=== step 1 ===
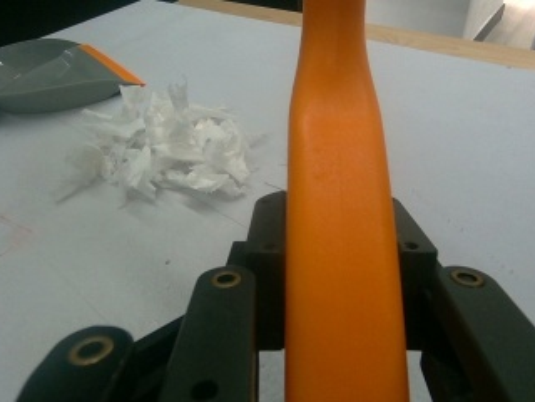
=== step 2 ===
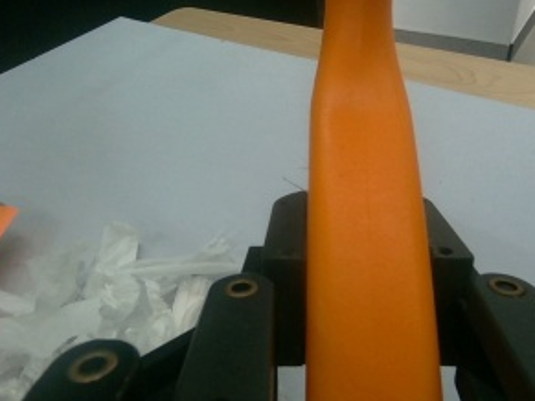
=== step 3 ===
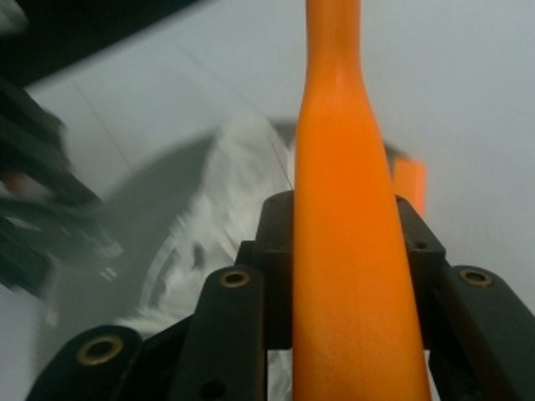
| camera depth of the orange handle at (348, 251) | 7 cm |
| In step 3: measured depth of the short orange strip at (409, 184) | 18 cm |
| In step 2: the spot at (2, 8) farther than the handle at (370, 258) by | 59 cm |
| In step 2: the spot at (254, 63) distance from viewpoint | 39 cm |
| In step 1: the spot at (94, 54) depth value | 47 cm |
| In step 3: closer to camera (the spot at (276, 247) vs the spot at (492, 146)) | the spot at (276, 247) |
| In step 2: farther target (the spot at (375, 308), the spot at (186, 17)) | the spot at (186, 17) |
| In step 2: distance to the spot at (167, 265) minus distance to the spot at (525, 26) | -131 cm |
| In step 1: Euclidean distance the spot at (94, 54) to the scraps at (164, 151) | 29 cm |
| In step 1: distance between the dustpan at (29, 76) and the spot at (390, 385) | 54 cm |
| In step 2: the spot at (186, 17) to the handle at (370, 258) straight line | 59 cm |
